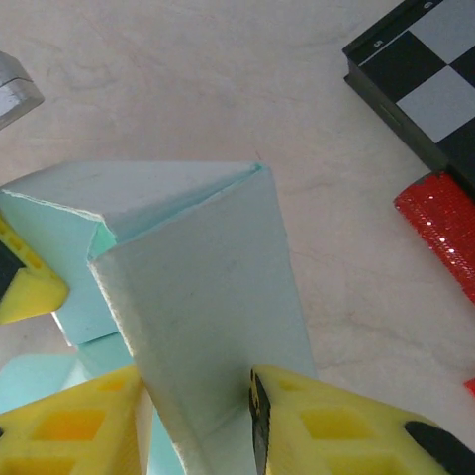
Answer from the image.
Query: State which way the chessboard at x=433, y=66 must move sideways for it to be horizontally centred in the photo.
Result: left
Query: From the camera's perspective, does the hand sit right or left of the red block at x=462, y=237?
Result: left
Query: With respect to the picture, does the chessboard at x=433, y=66 head down or up to reach the red block at x=462, y=237?
Result: down
